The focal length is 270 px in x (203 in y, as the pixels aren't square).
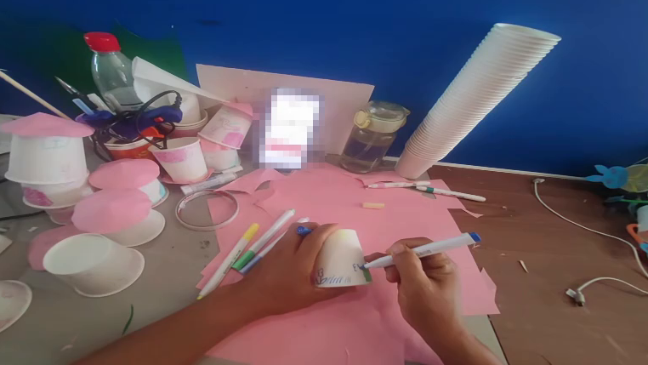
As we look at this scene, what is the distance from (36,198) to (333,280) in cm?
34.7

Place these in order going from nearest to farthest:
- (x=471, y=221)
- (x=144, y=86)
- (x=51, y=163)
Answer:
(x=51, y=163) < (x=144, y=86) < (x=471, y=221)

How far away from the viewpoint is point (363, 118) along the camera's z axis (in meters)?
0.389

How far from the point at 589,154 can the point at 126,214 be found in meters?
0.741

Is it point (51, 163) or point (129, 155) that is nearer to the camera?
point (51, 163)

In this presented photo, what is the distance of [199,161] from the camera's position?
0.388 meters

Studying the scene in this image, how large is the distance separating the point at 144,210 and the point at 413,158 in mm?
400

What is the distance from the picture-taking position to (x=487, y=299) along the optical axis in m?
0.358

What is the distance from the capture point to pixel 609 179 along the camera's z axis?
53.8cm

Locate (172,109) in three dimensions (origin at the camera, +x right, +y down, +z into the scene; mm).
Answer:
(-188, -121, 321)

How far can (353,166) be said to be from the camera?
1.623 ft

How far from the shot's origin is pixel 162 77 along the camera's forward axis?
337 mm

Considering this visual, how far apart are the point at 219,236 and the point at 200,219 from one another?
0.043 m

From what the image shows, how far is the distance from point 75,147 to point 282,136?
275mm

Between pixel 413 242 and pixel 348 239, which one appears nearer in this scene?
pixel 413 242

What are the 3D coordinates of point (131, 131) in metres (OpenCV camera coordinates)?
(-0.243, -0.086, 0.325)

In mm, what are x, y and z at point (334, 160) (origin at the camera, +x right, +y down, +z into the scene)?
(19, -57, 514)

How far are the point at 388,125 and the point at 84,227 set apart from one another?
0.402 m

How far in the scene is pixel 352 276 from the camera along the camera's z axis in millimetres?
283

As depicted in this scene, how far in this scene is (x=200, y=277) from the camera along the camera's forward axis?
31.2 cm

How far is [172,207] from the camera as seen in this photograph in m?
0.376

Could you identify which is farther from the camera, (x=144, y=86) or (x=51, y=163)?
(x=144, y=86)

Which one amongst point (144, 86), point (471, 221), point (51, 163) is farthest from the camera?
point (471, 221)
